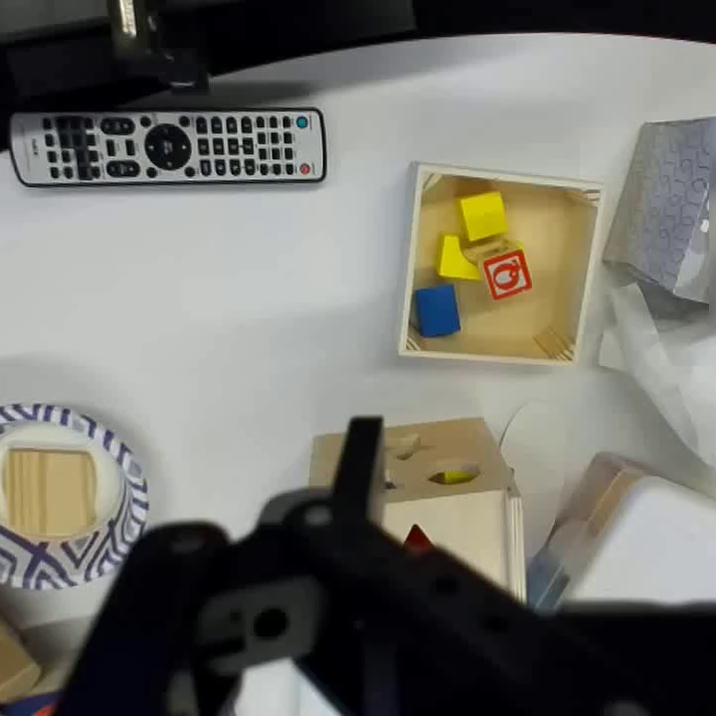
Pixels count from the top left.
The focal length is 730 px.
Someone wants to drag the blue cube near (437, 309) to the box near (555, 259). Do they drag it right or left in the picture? Right.
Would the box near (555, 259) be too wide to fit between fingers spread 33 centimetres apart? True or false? False.
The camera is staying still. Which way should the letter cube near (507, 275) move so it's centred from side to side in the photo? Left.
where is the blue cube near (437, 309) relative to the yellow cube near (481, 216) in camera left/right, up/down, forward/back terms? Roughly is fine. Left: 3 centimetres, down: 6 centimetres, forward: 4 centimetres.
